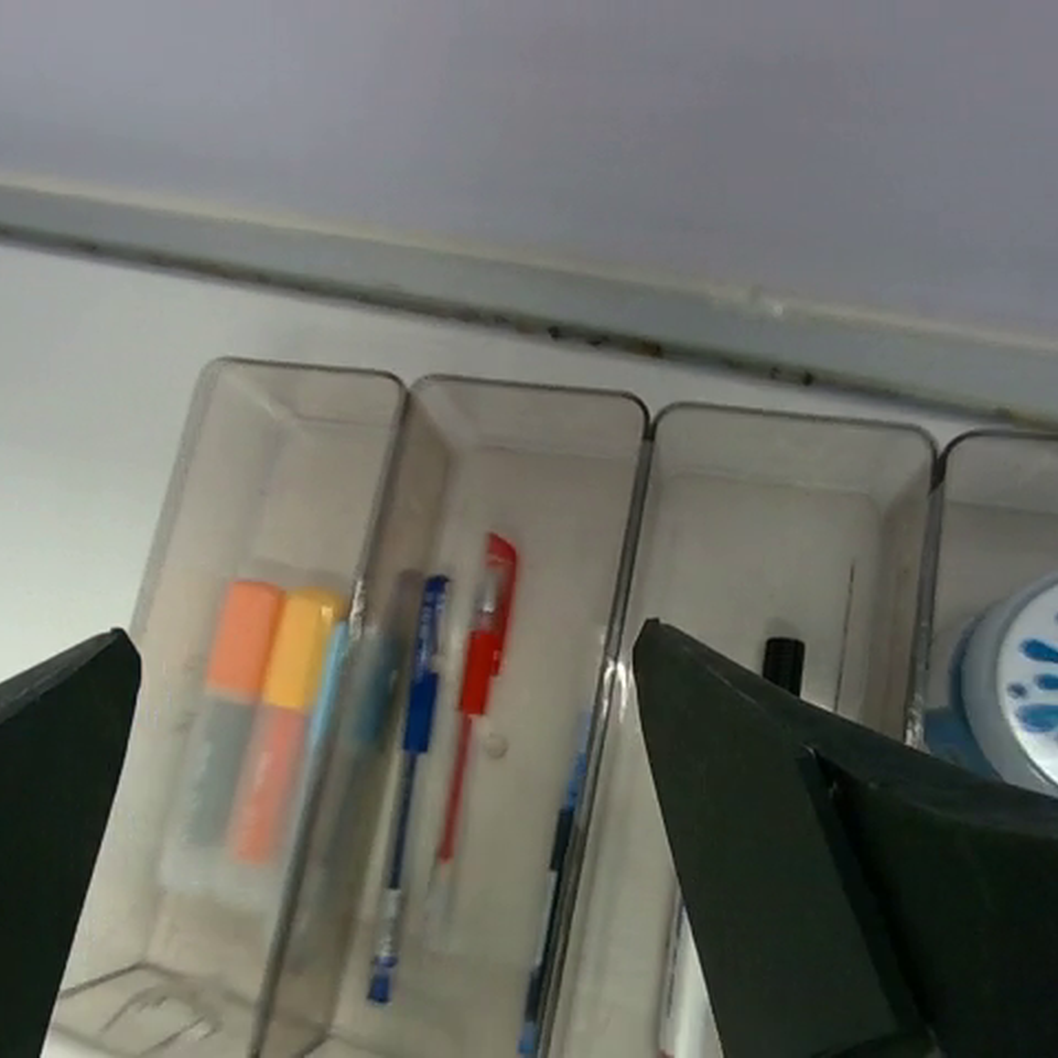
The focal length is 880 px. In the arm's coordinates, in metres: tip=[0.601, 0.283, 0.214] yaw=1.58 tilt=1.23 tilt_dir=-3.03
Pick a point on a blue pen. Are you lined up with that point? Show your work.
Blue pen: pixel (437, 589)
Spot straight below the gripper: (540, 748)
Offset right in the image ≈ -0.033 m
Offset up in the image ≈ 0.057 m
Image right, in the arm's axes = (cos(yaw), sin(yaw)) = (cos(1.58), sin(1.58)) = (-0.009, 1.000)
Image up, in the arm's axes = (-sin(yaw), cos(yaw)) = (-1.000, -0.009)
Move = offset right × image right + offset up × image up = -0.033 × (-0.009, 1.000) + 0.057 × (-1.000, -0.009) = (-0.057, -0.034) m
Goal = tip + move = (0.601, 0.283) + (-0.057, -0.034) = (0.544, 0.249) m
Distance to move = √((-0.057)² + (-0.034)²) = 0.066 m
Lined up (within 0.02 m)? 0.066 ≥ 0.02, so no
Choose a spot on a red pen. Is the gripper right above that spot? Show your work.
Red pen: pixel (501, 556)
Spot straight below the gripper: (540, 748)
Offset right in the image ≈ -0.009 m
Offset up in the image ≈ 0.069 m
Image right, in the arm's axes = (cos(yaw), sin(yaw)) = (cos(1.58), sin(1.58)) = (-0.009, 1.000)
Image up, in the arm's axes = (-sin(yaw), cos(yaw)) = (-1.000, -0.009)
Move = offset right × image right + offset up × image up = -0.009 × (-0.009, 1.000) + 0.069 × (-1.000, -0.009) = (-0.069, -0.010) m
Goal = tip + move = (0.601, 0.283) + (-0.069, -0.010) = (0.532, 0.273) m
Distance to move = √((-0.069)² + (-0.010)²) = 0.070 m
Lined up (within 0.02 m)? 0.070 ≥ 0.02, so no
